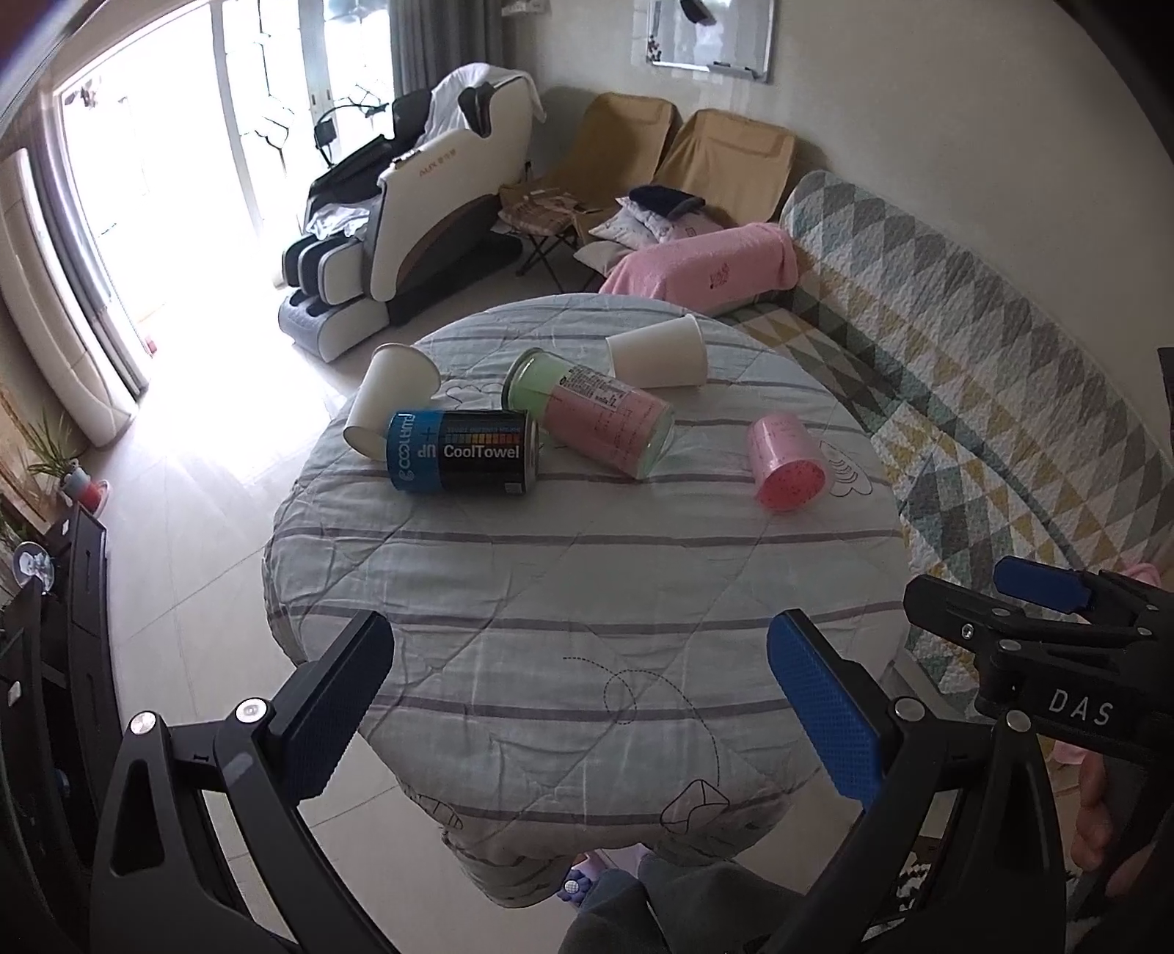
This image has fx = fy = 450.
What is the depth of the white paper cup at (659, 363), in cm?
43.0
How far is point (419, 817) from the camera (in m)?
0.726
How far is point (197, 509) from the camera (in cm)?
118.7
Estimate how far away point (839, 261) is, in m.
1.027
